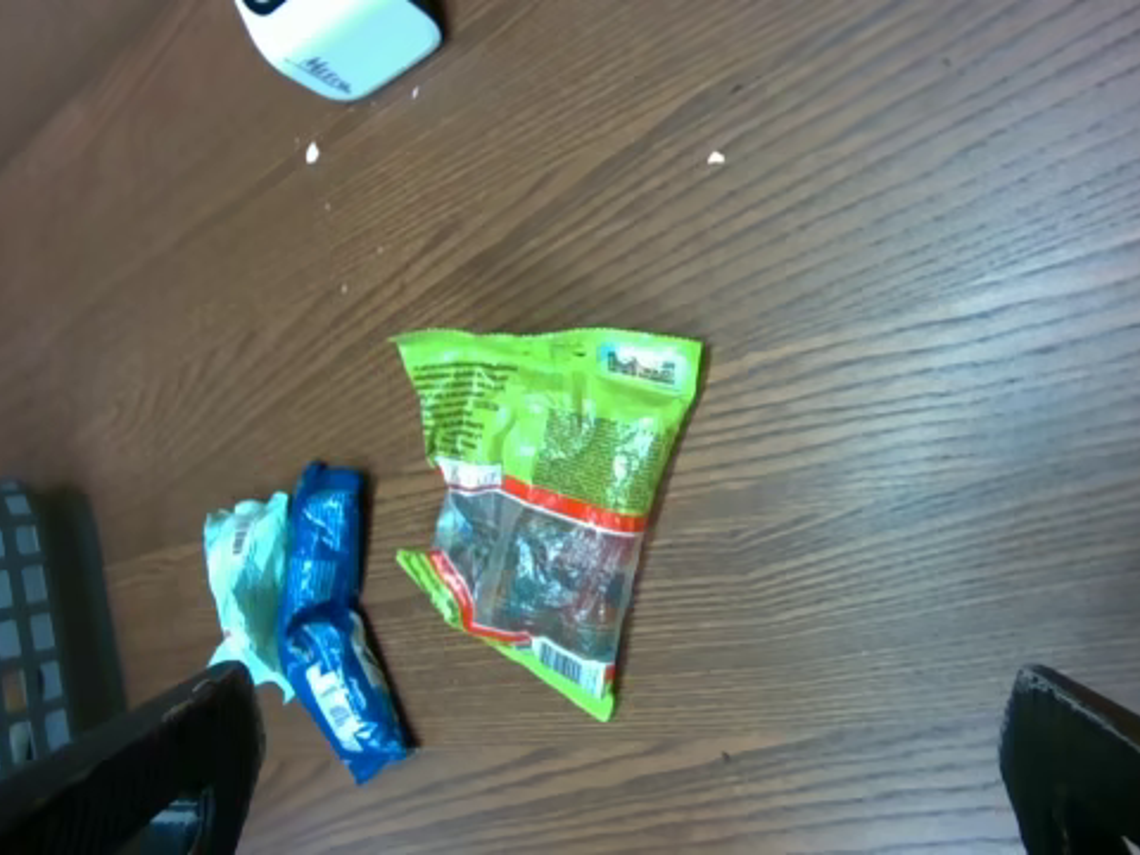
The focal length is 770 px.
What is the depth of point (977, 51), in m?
0.29
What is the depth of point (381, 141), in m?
0.45
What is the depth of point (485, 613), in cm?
38.2
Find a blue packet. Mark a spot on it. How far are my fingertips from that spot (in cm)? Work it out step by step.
Where the fingertips would meet: pixel (625, 707), depth ≈ 9.5 cm
Blue packet: pixel (331, 666), depth ≈ 44.4 cm
Ahead = object depth − fingertip depth = 44.4 − 9.5 = 34.9 cm
Right of the fingertips ≈ -17.1 cm
Down from the fingertips ≈ 10.5 cm
Total distance = √(ahead² + right² + down²) = √(34.9² + (-17.1)² + 10.5²) = 40.3 cm
